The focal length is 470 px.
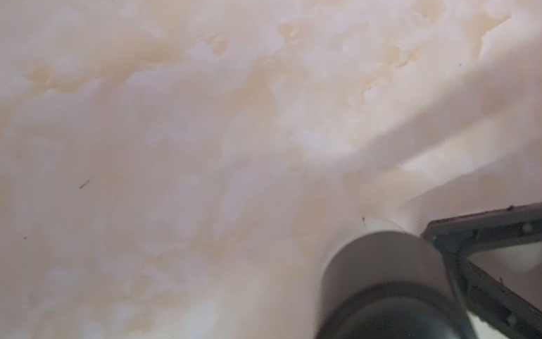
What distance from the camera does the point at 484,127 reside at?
0.620 feet

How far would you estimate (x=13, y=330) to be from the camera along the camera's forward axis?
0.189 metres

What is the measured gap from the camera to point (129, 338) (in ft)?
0.612

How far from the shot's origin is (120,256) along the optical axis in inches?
7.50

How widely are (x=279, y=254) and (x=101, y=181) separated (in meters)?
0.069

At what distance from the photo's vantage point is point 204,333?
0.185m

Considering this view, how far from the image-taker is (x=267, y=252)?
0.187 metres

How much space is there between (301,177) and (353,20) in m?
0.067

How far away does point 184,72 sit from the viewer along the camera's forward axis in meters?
0.199

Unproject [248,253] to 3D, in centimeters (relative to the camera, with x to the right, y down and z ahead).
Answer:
(-0.6, 3.0, 18.8)

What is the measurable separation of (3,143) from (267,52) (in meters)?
0.098

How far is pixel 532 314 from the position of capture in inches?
5.07

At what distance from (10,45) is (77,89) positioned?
2.8cm

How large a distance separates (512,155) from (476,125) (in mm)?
20

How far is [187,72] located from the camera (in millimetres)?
199

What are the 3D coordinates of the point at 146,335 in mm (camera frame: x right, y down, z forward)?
(-41, 56, 186)

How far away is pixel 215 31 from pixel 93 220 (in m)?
0.080

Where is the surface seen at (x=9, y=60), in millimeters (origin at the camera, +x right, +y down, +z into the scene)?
(-91, -38, 203)
